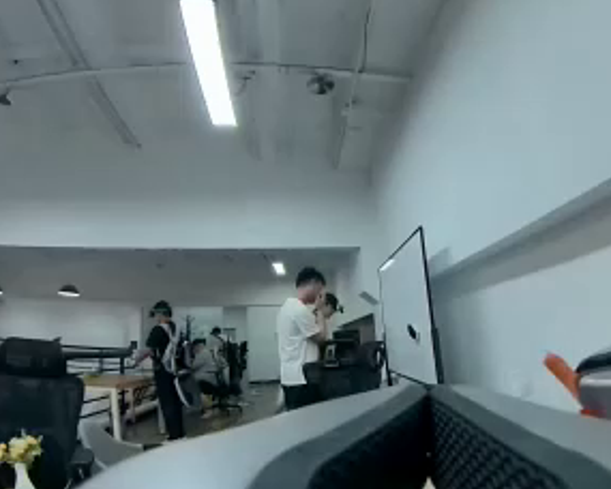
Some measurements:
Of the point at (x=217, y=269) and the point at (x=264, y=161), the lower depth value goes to the point at (x=264, y=161).
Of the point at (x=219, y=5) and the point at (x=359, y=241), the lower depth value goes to the point at (x=219, y=5).
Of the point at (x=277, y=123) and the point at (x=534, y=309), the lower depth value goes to the point at (x=534, y=309).
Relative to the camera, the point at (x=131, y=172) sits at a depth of 3.94 metres.
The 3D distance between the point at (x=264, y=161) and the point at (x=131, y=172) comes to 1.63 metres.
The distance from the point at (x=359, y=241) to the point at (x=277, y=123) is 1.55 metres.
